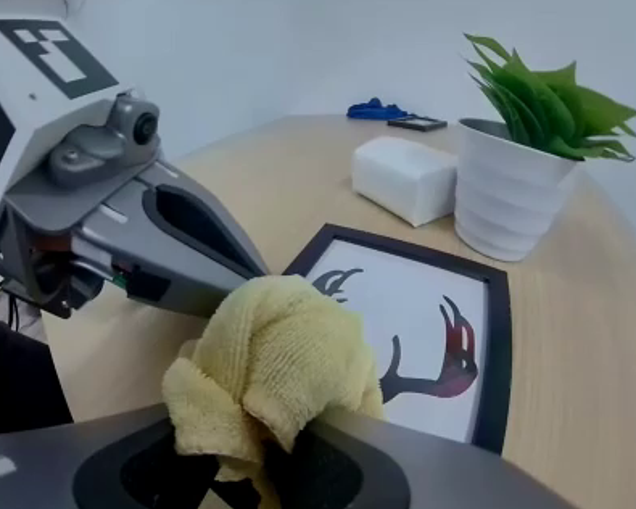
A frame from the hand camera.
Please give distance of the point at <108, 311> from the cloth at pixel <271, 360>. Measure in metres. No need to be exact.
~0.19 metres
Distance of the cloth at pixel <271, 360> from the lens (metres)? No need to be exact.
~0.07 metres
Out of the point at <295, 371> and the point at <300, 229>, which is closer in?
the point at <295, 371>
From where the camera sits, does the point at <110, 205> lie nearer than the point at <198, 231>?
yes
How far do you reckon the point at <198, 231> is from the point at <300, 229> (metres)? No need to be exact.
~0.13 metres
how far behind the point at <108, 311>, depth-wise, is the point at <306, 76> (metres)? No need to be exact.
~0.69 metres
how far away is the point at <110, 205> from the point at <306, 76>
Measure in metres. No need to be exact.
~1.01 metres
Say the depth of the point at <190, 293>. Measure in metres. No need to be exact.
~0.10 metres
